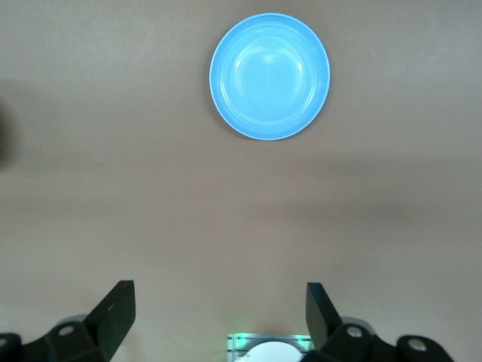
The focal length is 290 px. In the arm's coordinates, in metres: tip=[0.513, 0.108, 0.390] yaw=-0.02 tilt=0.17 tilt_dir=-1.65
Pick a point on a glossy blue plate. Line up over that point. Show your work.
Glossy blue plate: at (269, 69)
Spot straight below the gripper: (236, 154)
Gap right in the picture ≈ 0.058 m
Gap up in the picture ≈ 0.146 m
Picture right, in the arm's axes = (cos(yaw), sin(yaw)) = (cos(-0.02), sin(-0.02)) = (1.000, -0.020)
Picture up, in the arm's axes = (-sin(yaw), cos(yaw)) = (0.020, 1.000)
Move = gap right × picture right + gap up × picture up = 0.058 × (1.000, -0.020) + 0.146 × (0.020, 1.000) = (0.061, 0.145) m
New position = tip + move = (0.513, 0.108) + (0.061, 0.145) = (0.574, 0.253) m
Distance to move = √(0.061² + 0.145²) = 0.157 m
Lined up before the move (within 0.02 m)? 0.157 ≥ 0.02, so no
